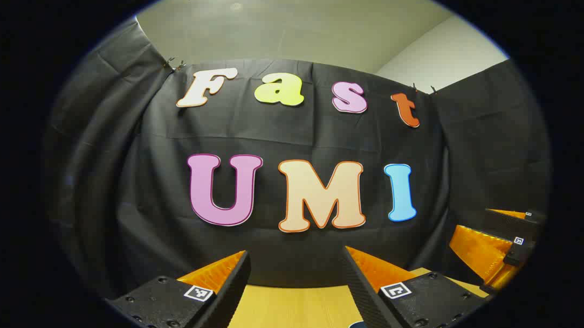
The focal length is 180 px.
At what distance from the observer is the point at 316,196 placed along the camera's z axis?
0.601m

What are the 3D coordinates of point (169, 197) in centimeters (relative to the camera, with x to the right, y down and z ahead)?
(-50.4, 14.5, 56.6)

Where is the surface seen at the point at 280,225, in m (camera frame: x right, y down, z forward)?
(-0.041, 0.247, 0.575)

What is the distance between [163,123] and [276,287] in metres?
0.977

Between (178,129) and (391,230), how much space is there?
3.399 ft

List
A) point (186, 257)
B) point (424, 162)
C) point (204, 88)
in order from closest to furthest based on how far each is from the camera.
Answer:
point (186, 257) → point (424, 162) → point (204, 88)

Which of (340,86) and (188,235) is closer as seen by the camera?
(188,235)

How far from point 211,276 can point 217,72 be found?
1017 millimetres

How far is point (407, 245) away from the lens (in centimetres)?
55.5

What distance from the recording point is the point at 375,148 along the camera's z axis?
2.196 feet

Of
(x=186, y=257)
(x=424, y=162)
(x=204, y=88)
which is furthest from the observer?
(x=204, y=88)

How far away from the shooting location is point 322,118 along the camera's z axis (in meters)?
0.723

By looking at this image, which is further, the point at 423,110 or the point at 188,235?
the point at 423,110

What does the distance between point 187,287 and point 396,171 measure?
2.449 feet

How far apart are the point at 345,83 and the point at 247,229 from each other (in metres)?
0.921

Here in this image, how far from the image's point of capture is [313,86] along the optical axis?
0.787 meters

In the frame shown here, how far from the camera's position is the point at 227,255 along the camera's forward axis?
54.9cm

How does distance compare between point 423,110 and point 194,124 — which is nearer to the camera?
point 194,124

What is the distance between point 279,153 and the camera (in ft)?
2.108

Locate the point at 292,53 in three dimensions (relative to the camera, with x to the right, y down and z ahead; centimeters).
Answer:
(0.2, -170.0, 188.0)

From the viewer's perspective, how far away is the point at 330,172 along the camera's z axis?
0.631m

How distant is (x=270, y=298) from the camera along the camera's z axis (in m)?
0.450

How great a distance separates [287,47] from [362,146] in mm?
1993
